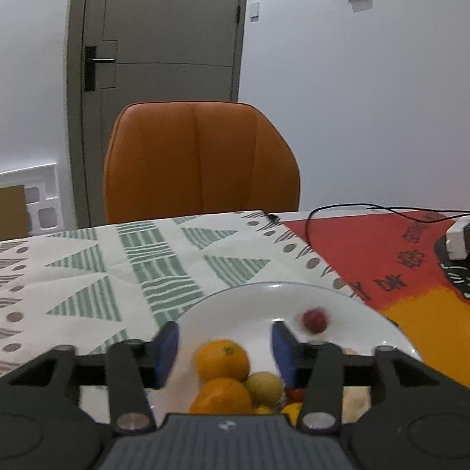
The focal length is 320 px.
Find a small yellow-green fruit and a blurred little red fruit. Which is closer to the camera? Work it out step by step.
Small yellow-green fruit: pixel (264, 388), depth ≈ 20.1 cm
Blurred little red fruit: pixel (315, 320), depth ≈ 26.9 cm
Comparison: 20.1 < 26.9
Closer to the camera: small yellow-green fruit
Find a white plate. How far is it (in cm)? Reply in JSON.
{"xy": [251, 310], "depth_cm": 27.3}
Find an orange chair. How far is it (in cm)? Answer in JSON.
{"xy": [200, 161], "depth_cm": 73.0}
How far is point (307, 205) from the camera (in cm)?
123.1
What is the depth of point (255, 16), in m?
1.258
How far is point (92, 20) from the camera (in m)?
1.091
